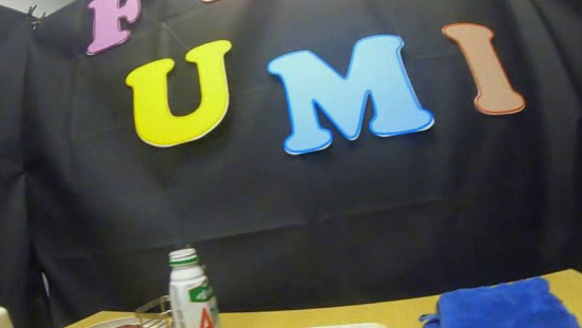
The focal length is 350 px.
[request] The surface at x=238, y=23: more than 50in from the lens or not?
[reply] No
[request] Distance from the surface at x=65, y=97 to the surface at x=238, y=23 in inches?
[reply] 24.6
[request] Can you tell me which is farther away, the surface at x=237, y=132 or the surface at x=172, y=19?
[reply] surface at x=172, y=19
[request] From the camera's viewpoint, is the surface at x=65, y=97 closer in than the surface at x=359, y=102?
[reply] No
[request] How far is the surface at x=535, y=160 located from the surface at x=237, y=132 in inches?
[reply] 29.6
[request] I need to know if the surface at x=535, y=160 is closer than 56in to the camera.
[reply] Yes
